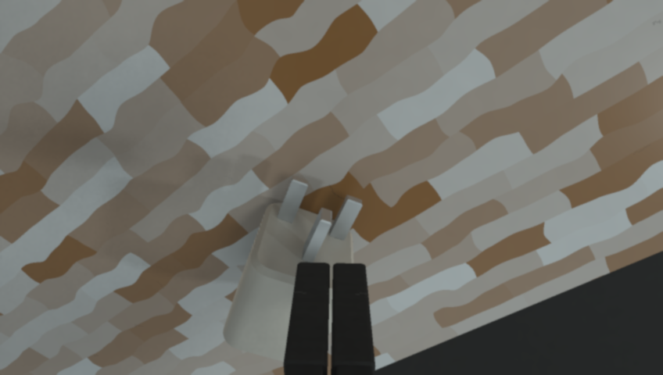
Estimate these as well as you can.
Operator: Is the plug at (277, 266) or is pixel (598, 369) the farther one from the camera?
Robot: pixel (598, 369)
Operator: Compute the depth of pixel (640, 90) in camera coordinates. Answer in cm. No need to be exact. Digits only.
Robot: 13
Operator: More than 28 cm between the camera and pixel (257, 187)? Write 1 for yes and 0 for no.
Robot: 0
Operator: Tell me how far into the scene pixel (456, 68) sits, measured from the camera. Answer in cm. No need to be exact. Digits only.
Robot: 13
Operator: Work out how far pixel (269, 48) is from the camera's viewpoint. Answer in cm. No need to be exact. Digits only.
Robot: 13
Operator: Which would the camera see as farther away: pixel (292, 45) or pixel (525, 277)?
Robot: pixel (525, 277)
